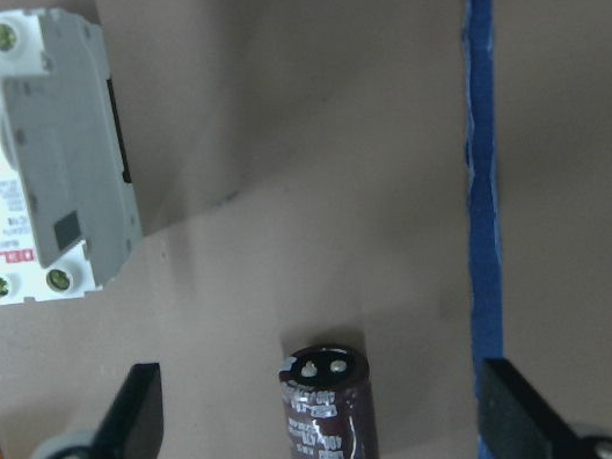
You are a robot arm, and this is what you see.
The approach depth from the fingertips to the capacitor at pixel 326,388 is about 0.008 m.
